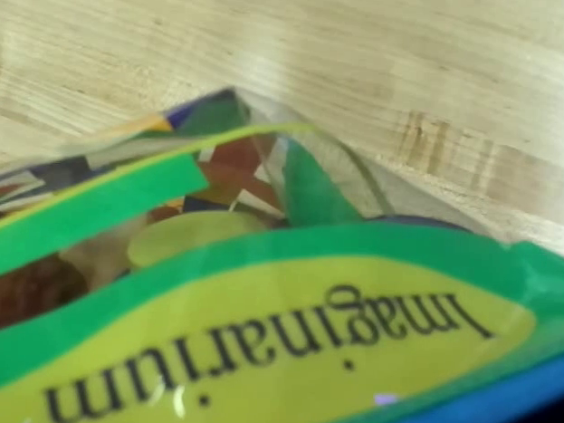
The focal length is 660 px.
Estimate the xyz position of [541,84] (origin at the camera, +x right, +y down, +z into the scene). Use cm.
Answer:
(12.4, -6.1, 33.7)

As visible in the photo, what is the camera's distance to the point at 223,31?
33.7 centimetres

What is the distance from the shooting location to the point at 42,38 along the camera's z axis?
0.335 metres

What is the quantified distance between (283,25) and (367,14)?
0.041 meters

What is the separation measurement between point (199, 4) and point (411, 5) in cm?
10.5

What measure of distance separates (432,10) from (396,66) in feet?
0.106

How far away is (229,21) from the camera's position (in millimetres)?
337

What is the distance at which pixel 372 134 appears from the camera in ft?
1.098

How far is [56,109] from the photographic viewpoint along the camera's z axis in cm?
33.3

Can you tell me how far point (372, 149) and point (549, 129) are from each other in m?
0.084

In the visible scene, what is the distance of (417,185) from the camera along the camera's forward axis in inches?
13.09

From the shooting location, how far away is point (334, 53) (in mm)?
337

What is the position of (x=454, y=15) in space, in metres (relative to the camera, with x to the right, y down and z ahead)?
(0.084, -0.095, 0.339)

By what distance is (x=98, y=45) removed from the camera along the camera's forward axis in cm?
33.5

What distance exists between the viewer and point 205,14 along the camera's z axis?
337mm

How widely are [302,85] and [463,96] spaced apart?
3.06 inches

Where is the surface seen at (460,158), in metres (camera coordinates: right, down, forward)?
(0.086, -0.025, 0.334)

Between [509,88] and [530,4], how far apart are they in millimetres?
42
